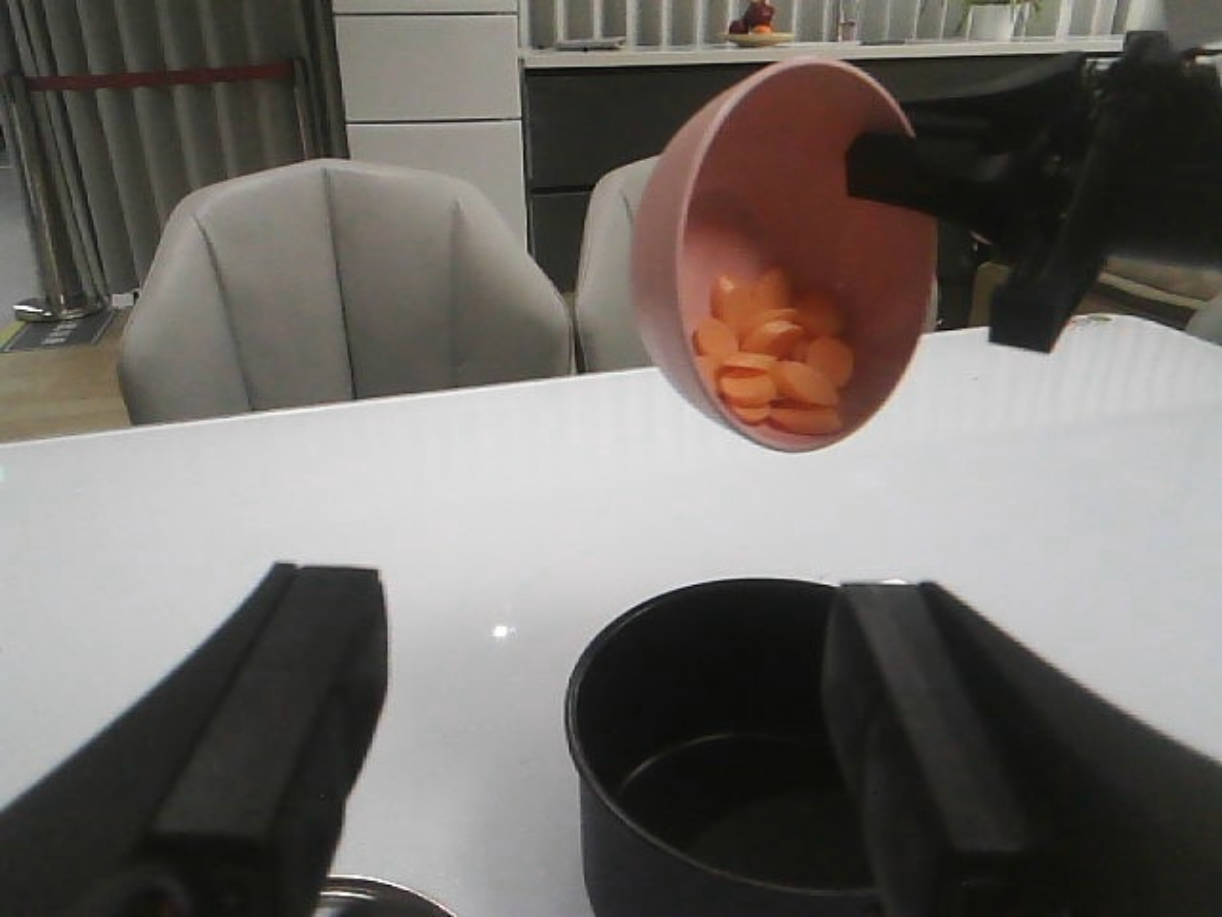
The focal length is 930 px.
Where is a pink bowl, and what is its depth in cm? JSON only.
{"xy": [745, 199], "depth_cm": 34.9}
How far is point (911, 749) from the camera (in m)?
0.08
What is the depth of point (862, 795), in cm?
9.6
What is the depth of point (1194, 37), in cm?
27.7
